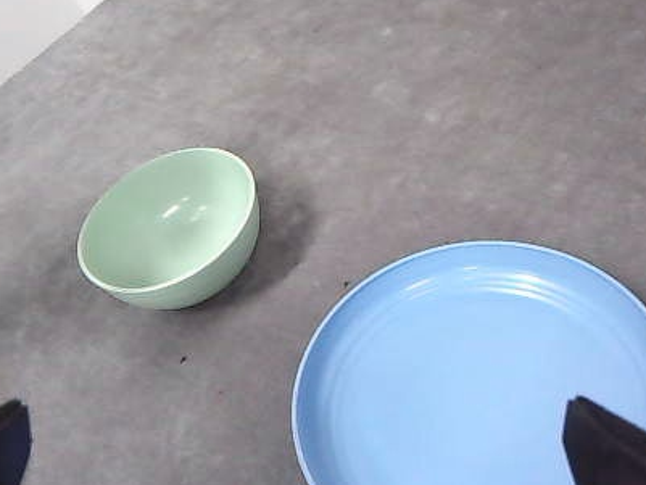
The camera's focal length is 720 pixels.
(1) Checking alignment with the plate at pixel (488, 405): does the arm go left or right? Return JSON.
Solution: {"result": "right"}
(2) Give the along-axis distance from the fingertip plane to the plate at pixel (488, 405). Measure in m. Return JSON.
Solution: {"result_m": 0.237}
